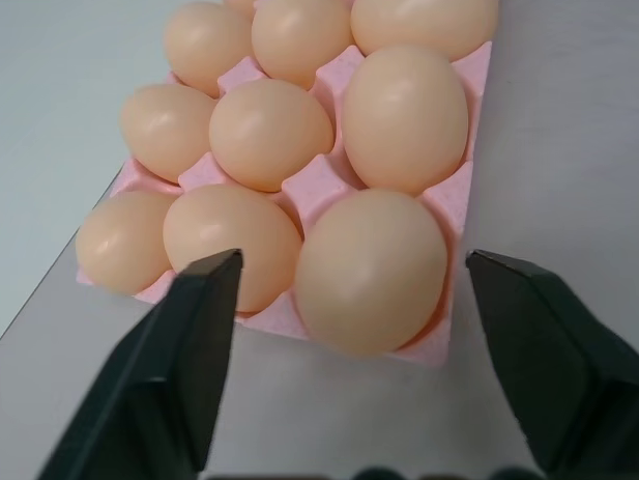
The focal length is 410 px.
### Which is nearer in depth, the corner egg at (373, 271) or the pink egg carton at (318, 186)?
the corner egg

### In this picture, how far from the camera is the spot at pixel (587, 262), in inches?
It's 4.9in away.

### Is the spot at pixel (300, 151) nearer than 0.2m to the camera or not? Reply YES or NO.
YES

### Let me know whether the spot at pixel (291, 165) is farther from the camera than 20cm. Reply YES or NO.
NO

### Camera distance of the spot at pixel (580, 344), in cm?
Its depth is about 6.5cm.

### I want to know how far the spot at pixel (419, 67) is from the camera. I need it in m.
0.118m.

